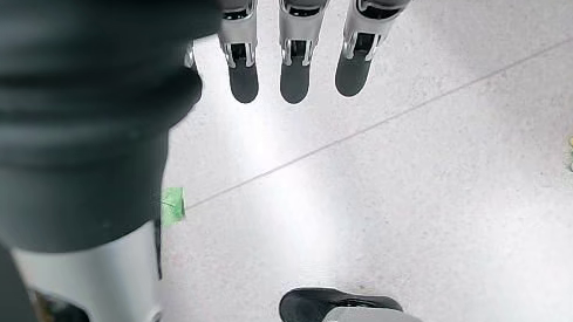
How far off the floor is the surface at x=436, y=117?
0 cm
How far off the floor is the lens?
64 cm
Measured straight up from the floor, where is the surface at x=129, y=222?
58 cm
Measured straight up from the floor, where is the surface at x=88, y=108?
60 cm
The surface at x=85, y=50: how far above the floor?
60 cm
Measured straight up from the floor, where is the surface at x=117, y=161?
59 cm
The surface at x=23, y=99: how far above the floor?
60 cm
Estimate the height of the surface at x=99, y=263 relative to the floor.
58 cm
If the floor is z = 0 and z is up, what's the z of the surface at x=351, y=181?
0 cm
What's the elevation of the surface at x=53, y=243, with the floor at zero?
58 cm
